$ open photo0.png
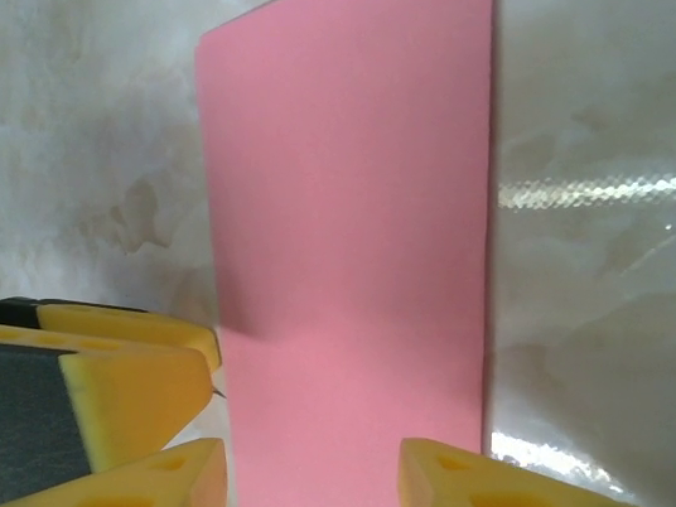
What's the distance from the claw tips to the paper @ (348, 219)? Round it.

6 cm.

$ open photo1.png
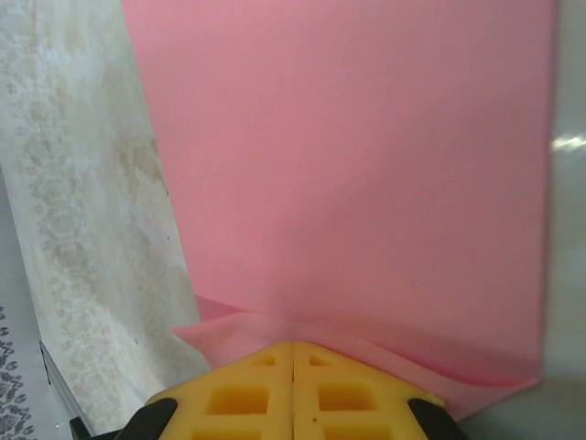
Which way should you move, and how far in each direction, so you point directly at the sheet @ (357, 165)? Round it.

Right: 1 cm / up: 5 cm.

